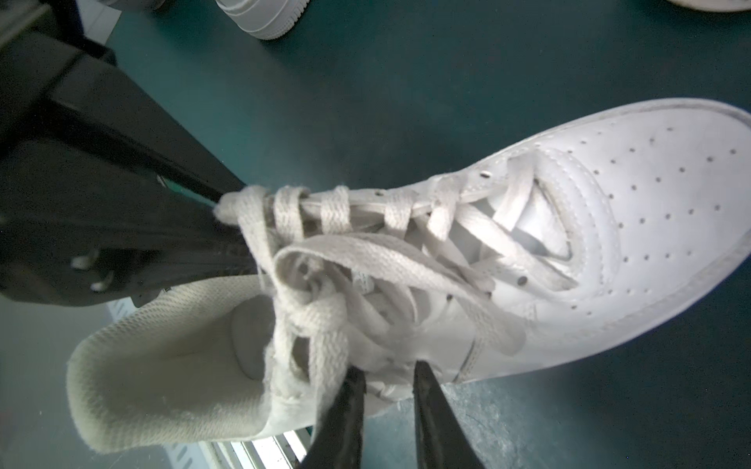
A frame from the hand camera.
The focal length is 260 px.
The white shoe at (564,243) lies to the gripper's right.
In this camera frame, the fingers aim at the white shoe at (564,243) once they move up.
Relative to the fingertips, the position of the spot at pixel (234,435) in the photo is lower.
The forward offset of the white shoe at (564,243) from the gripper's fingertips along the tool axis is 0.025 meters.
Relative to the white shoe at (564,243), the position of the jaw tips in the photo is lower.
